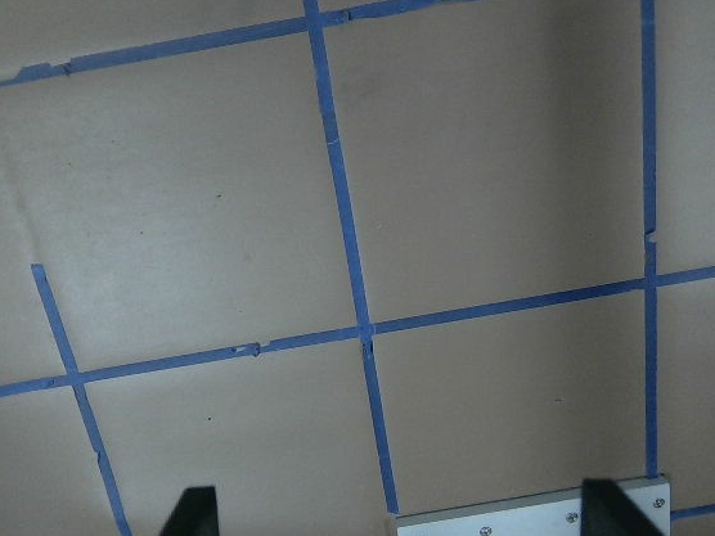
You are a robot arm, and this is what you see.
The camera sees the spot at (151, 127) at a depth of 44.0 cm.
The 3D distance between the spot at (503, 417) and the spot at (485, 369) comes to 5.0 cm.
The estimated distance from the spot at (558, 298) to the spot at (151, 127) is 34.6 cm.
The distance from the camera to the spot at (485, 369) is 50.9 cm.
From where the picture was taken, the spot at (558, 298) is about 49.3 cm away.
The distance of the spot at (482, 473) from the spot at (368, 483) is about 10.4 cm.
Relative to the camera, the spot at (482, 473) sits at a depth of 54.0 cm.
